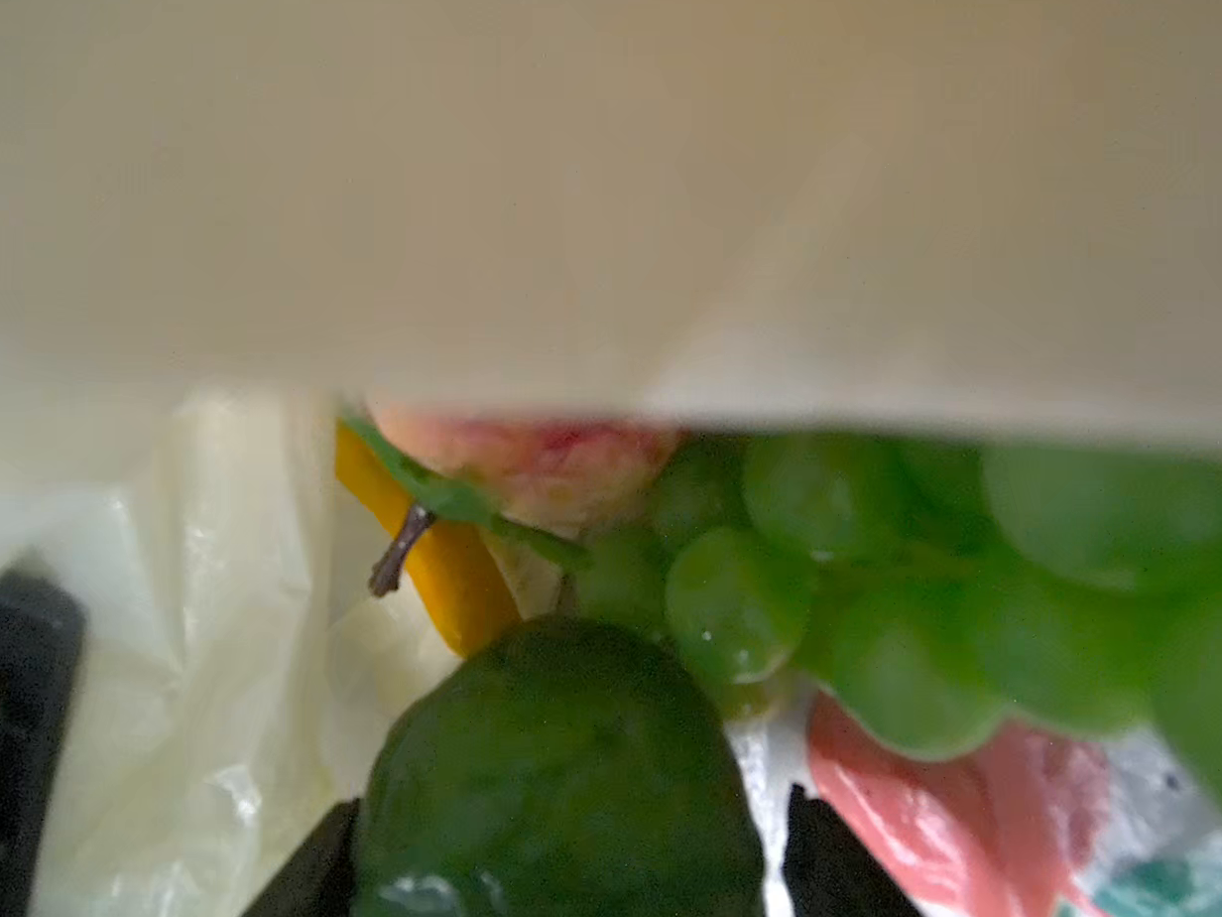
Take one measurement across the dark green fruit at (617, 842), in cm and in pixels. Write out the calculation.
Real size ≈ 4.8 cm
Endpoints: (356, 842), (760, 842)
Size in pixels = 760 - 356 = 404 px
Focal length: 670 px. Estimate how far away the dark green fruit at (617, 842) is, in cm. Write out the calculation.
Distance = focal length * real size / size in pixels = 670 * 4.8 / 404 = 8.0 cm
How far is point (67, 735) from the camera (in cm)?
9.8
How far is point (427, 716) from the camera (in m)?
0.082
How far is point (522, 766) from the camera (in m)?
0.075
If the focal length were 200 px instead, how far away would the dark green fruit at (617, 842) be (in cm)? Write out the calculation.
Distance = focal length * real size / size in pixels = 200 * 4.8 / 404 = 2.4 cm
